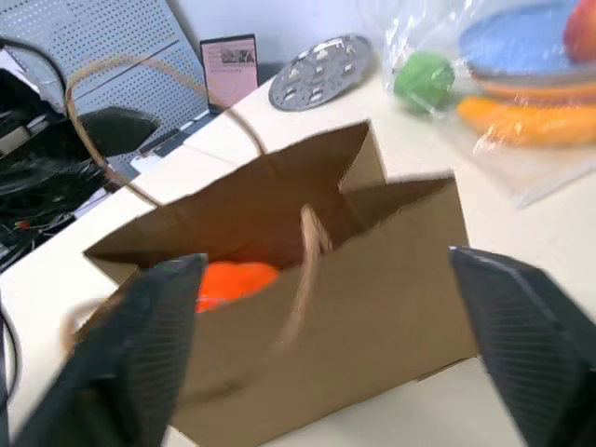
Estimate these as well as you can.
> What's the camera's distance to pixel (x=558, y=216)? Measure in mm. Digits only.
302
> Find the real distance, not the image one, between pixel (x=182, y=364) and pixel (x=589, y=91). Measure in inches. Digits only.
17.3
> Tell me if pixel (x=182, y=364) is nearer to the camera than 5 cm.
No.
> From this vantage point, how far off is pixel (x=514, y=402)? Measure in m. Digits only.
0.074
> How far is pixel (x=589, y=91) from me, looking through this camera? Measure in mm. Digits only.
348
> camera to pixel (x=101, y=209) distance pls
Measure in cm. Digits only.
64.1
